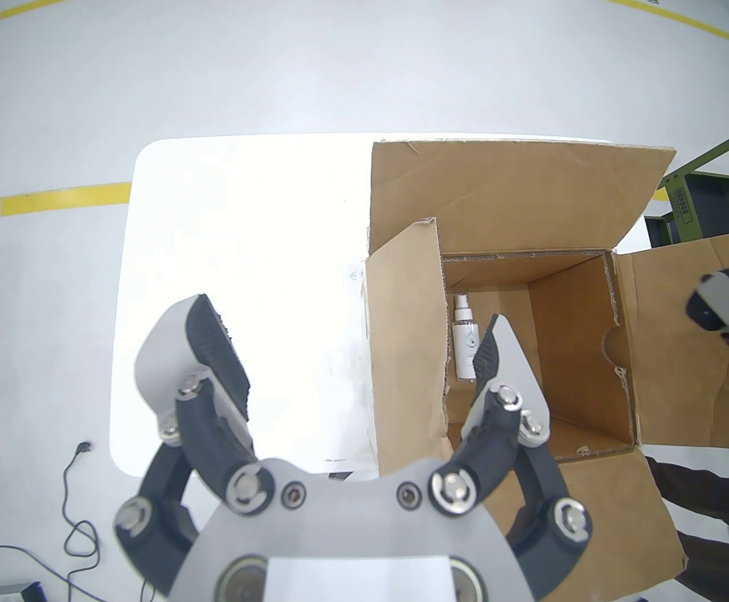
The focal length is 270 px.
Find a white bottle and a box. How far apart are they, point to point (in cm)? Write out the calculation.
White bottle: at (467, 339), depth ≈ 41.5 cm
Box: at (520, 224), depth ≈ 28.6 cm
Difference in the image plane ≈ 13.9 cm
Depth difference = 41.5 - 28.6 = 12.9 cm
Straight-line distance = sqrt(difference in the image plane^2 + depth difference^2) = sqrt(13.9^2 + 12.9^2) = 19.0 cm
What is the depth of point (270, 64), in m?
0.555
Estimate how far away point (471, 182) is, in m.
0.248
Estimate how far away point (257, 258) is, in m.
0.472
